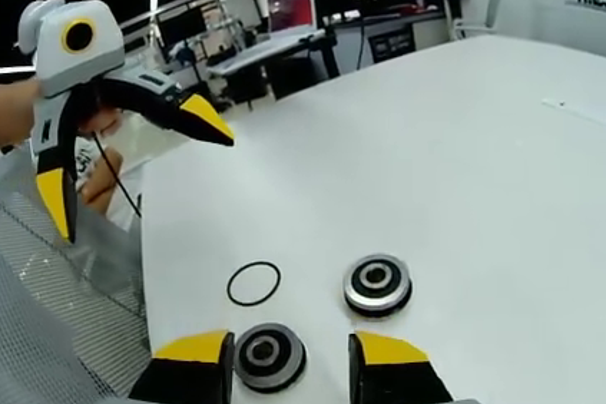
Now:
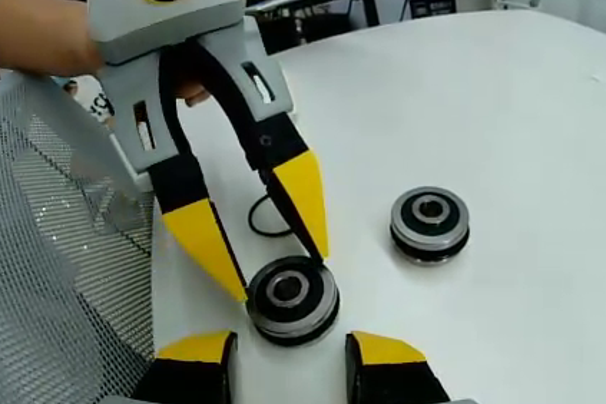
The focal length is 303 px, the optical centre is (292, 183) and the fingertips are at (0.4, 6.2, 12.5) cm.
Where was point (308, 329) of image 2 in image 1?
[282, 380]
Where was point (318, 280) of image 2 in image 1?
[286, 341]
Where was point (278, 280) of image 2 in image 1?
[255, 344]
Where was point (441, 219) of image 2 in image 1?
[386, 283]
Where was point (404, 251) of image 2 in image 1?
[357, 312]
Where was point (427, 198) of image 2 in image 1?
[373, 266]
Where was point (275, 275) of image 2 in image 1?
[252, 341]
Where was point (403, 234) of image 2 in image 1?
[354, 300]
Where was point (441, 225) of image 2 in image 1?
[386, 288]
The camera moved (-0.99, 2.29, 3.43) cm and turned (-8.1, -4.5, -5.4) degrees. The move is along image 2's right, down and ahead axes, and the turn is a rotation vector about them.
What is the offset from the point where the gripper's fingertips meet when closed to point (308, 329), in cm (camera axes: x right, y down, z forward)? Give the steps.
Match in image 1: (282, 380)
Lens distortion: too large to triangulate
Depth ≈ 11.6 cm
Right of the camera ≈ 0.7 cm
Down from the camera ≈ 6.1 cm
Offset = (right, down, depth) - fingertips = (0.7, 6.1, 11.6) - (0.4, 6.2, 12.5) = (0.3, -0.1, -0.9) cm
Would closing now pinch that exact spot? yes
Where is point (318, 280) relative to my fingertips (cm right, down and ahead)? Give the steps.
Match in image 1: (286, 341)
Lens distortion: too large to triangulate
Depth ≈ 13.1 cm
Right of the camera = (x - centre x) * depth / focal length = (318 - 292) * 13.1 / 303 = 1.1 cm
Down from the camera = (y - centre y) * depth / focal length = (280 - 183) * 13.1 / 303 = 4.2 cm
Offset = (right, down, depth) - fingertips = (1.1, 4.2, 13.1) - (0.4, 6.2, 12.5) = (0.7, -2.0, 0.6) cm
Would closing now pinch that exact spot? no
